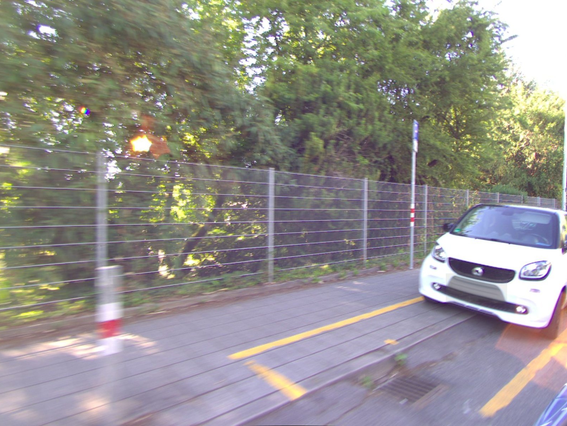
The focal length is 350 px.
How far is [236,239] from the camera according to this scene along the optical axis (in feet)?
37.1

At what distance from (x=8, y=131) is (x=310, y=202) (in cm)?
474

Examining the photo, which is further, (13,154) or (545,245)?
(545,245)

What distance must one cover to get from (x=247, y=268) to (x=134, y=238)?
23.3 feet

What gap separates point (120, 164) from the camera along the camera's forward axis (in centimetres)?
458

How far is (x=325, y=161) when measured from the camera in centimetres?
690

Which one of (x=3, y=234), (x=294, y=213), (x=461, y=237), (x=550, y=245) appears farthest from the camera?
(x=294, y=213)

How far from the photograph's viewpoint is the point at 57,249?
440cm

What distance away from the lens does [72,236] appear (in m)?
4.26

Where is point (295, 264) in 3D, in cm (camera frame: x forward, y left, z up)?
(824, -28, -115)

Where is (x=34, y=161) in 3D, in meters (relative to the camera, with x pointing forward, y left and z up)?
(4.00, 2.77, 0.55)

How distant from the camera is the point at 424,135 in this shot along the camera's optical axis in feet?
31.1

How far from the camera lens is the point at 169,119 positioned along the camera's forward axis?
4.87 m

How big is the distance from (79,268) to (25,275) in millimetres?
658

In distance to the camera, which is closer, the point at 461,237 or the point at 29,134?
the point at 29,134

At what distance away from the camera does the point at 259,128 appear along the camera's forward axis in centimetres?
565

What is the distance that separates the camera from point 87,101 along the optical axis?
422 centimetres

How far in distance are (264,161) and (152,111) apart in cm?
240

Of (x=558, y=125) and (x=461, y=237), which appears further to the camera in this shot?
(x=558, y=125)

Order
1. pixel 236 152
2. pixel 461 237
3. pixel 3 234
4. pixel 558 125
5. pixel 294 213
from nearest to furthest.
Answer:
1. pixel 3 234
2. pixel 461 237
3. pixel 236 152
4. pixel 294 213
5. pixel 558 125

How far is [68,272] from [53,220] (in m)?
0.87

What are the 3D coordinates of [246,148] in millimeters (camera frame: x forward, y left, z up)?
(6338, 670, 1115)

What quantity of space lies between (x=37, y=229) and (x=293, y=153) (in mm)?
4121
